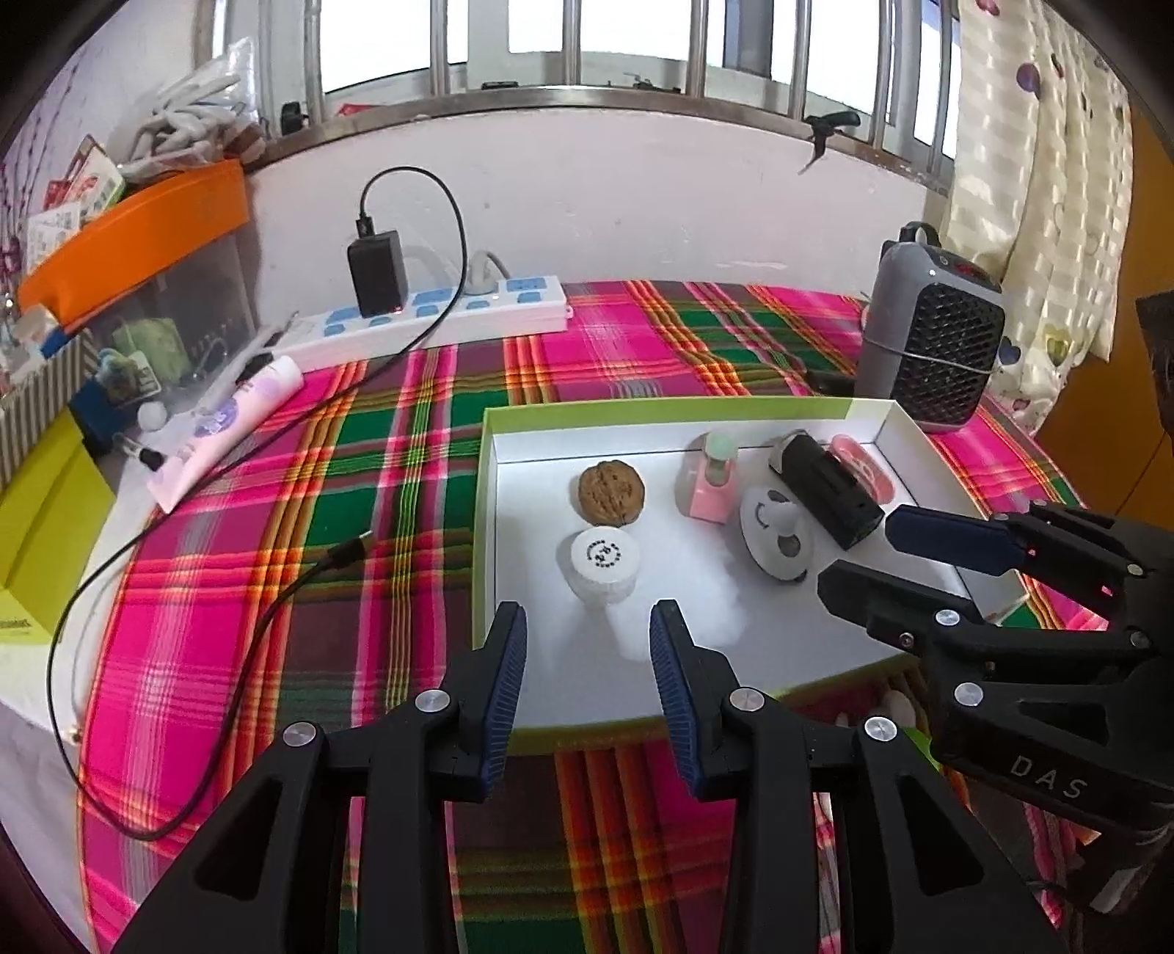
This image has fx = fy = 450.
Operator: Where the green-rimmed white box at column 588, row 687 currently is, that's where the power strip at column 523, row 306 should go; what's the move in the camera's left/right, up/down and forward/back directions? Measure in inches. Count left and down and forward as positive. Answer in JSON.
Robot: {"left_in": -2.0, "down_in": 8.5, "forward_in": -6.8}
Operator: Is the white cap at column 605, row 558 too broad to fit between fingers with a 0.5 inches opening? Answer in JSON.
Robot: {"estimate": true}
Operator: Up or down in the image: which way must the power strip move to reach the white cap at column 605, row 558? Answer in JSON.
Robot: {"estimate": "down"}
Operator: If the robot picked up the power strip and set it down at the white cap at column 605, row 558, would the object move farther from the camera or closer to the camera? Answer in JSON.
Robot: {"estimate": "closer"}
